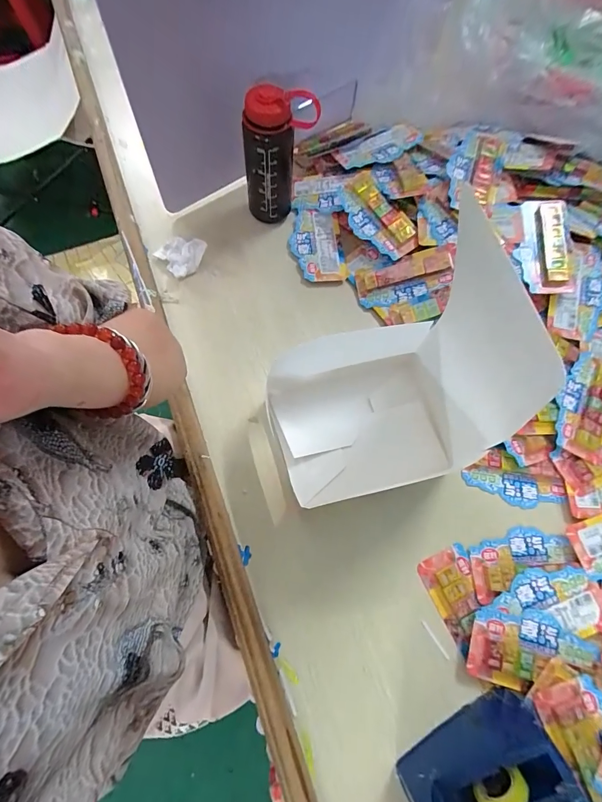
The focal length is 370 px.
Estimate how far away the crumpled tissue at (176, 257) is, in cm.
55.3
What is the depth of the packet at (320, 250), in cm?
58.1
